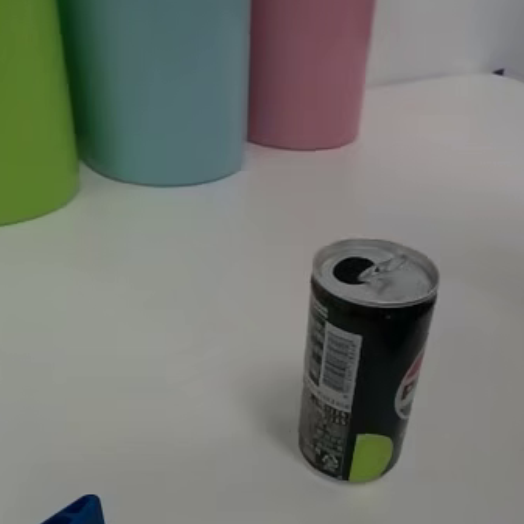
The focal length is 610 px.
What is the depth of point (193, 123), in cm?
51.2
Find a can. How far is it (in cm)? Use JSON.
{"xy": [369, 361], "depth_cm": 24.5}
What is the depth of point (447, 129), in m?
0.742
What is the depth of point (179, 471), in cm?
28.4
